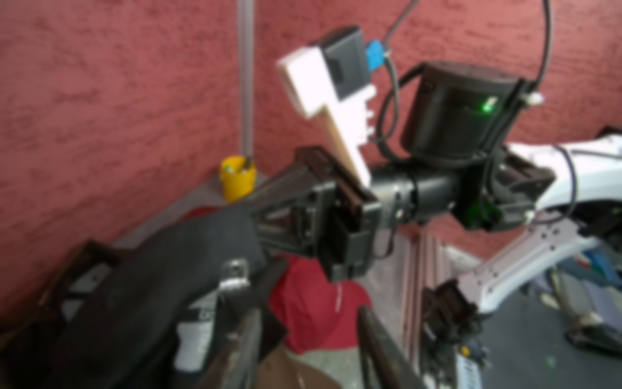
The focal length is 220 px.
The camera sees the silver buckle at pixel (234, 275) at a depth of 0.137 m.
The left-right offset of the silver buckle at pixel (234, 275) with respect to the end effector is 0.047 m to the left.
